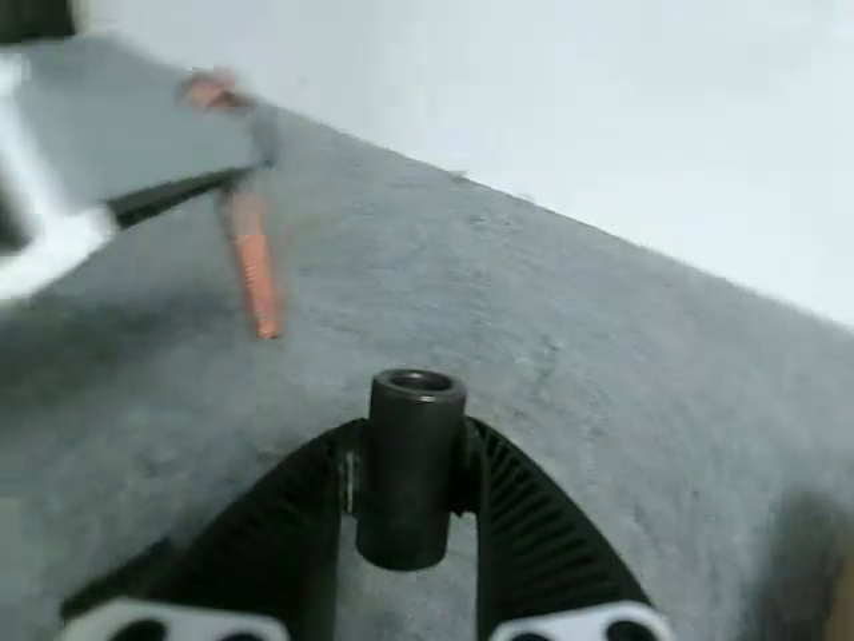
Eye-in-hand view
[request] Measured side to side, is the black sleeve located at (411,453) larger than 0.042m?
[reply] nope
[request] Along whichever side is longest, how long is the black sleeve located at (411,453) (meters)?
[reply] 0.041m
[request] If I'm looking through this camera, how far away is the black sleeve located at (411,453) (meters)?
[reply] 0.118m
